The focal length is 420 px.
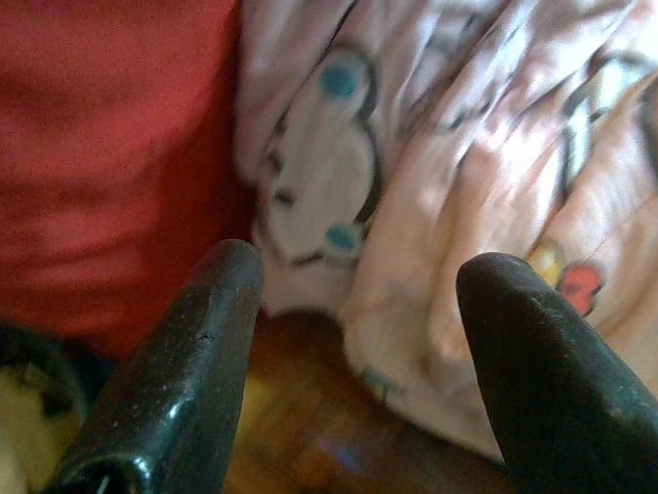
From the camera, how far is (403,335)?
36.6 cm

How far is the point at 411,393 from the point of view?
0.43 meters

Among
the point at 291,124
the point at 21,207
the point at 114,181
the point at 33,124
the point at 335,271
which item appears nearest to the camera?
the point at 33,124

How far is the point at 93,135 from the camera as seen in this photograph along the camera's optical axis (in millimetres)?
244

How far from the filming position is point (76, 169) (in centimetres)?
25.6

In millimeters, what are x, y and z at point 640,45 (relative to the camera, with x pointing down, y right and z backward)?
(-167, 258, -343)

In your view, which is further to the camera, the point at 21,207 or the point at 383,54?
the point at 383,54

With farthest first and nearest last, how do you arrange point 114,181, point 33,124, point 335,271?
point 335,271, point 114,181, point 33,124

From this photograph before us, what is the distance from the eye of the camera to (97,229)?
1.059 ft

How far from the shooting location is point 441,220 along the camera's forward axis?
31.1 cm

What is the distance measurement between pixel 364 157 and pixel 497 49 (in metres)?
0.12

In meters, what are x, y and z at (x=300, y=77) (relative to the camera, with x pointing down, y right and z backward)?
(-0.127, -0.022, -0.313)

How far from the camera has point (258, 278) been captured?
0.334ft

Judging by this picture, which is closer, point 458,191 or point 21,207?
point 21,207

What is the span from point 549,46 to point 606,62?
5.7cm

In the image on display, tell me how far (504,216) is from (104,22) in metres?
0.27

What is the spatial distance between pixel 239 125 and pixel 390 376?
282 mm

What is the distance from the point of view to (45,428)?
1.494 feet

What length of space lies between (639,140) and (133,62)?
13.52 inches

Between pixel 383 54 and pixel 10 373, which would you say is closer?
pixel 383 54

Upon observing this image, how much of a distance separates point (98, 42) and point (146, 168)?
0.13 m

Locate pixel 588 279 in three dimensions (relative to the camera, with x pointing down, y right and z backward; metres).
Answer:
(0.023, 0.180, -0.288)

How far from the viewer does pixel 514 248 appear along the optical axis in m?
0.30
